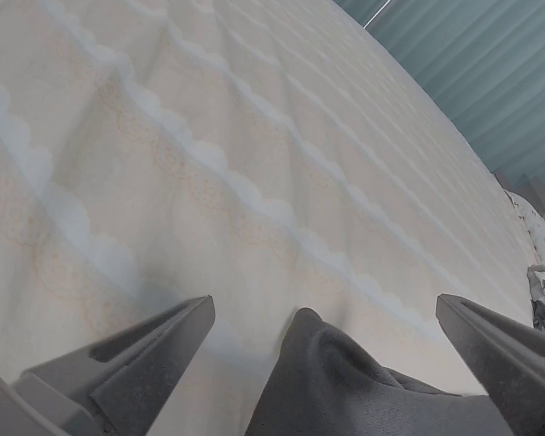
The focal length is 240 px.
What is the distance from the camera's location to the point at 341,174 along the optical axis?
20.4 centimetres

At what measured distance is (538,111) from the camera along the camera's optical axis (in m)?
0.809

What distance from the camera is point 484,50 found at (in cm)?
77.9

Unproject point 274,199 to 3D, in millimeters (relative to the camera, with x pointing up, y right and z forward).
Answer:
(12, 1, 155)

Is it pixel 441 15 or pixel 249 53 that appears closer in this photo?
pixel 249 53

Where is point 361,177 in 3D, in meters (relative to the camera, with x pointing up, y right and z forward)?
(0.038, 0.084, 0.219)

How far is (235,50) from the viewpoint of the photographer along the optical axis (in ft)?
0.667

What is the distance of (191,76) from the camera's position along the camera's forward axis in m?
0.160

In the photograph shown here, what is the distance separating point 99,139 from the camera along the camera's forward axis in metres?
0.110

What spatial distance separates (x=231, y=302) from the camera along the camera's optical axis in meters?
0.116

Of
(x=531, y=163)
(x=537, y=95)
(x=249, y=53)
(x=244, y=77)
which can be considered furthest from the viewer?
(x=531, y=163)

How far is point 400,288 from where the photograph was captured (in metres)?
0.180

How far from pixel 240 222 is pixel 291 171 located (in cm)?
6.0

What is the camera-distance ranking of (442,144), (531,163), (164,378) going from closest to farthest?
(164,378) < (442,144) < (531,163)

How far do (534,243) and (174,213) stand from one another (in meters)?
1.407

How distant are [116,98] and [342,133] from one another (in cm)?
20.4

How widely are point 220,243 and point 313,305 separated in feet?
0.205

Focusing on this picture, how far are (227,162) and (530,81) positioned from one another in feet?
5.656

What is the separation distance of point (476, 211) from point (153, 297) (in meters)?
0.594

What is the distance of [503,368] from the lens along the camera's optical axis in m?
0.043

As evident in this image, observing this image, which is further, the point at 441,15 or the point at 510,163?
the point at 510,163

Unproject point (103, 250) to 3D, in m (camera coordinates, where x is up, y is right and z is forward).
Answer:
(-0.015, -0.072, 0.096)
